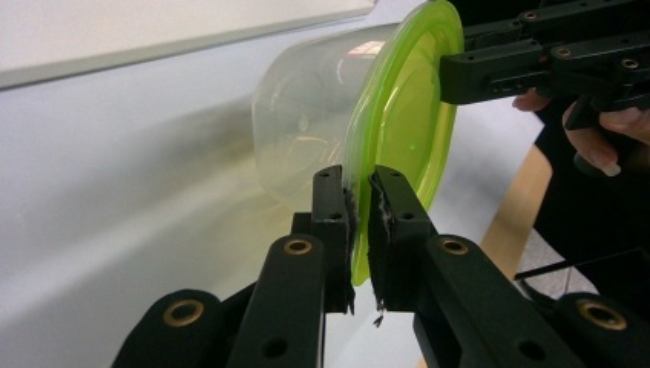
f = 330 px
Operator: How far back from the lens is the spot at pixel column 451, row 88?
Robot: It's about 15.1cm away.
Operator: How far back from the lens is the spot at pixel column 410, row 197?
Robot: About 8.4cm.
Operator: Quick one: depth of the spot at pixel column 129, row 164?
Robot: Depth: 15.5cm.
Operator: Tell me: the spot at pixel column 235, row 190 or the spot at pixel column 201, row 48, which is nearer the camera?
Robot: Going with the spot at pixel column 235, row 190.
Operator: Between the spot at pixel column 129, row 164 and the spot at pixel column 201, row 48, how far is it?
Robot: It comes to 9.5cm.
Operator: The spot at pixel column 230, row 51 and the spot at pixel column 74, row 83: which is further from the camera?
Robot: I'd go with the spot at pixel column 230, row 51.
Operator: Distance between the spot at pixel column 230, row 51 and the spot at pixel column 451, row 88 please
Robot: About 14.9cm.
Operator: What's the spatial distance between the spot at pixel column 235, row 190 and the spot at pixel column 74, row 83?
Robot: About 9.3cm, straight-line.
